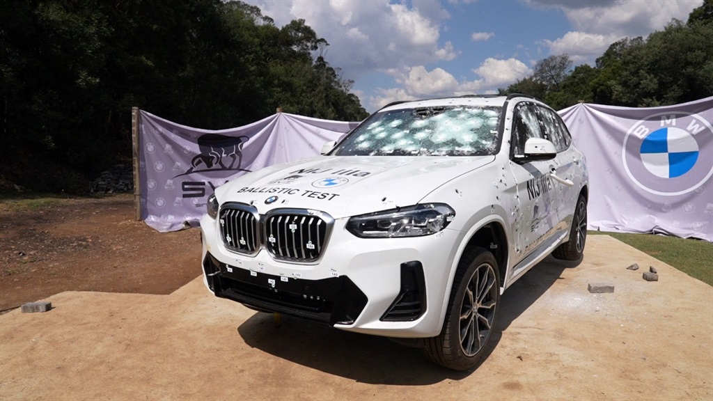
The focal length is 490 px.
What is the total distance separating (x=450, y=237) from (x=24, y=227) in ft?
27.0

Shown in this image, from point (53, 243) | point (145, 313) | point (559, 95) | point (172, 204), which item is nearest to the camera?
point (145, 313)

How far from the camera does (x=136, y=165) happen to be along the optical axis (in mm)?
8180

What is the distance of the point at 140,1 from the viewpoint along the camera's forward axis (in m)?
21.8

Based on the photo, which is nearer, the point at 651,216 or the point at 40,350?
the point at 40,350

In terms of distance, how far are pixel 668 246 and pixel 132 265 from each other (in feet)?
24.5

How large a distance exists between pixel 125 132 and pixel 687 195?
2412cm

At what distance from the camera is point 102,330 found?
12.9 ft

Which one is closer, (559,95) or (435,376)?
(435,376)

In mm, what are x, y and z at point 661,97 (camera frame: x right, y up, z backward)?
(25049, 8445, -40125)

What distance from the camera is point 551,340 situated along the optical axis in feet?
12.0

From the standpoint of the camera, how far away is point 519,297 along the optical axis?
185 inches

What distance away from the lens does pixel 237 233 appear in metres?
3.14

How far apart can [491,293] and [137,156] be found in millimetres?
6813

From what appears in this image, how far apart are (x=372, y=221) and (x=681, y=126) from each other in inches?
283

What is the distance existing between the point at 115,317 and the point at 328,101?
6809 centimetres

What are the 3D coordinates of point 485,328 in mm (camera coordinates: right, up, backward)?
(896, -891, -3385)

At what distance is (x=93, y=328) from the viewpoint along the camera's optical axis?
13.1ft

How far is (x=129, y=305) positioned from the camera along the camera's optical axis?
15.0 ft

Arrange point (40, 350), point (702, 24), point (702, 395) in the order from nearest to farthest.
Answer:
point (702, 395) < point (40, 350) < point (702, 24)

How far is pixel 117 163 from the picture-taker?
820 inches

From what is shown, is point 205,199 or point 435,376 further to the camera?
point 205,199

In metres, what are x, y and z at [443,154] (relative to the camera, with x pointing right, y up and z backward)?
(0.69, 0.36, -3.83)
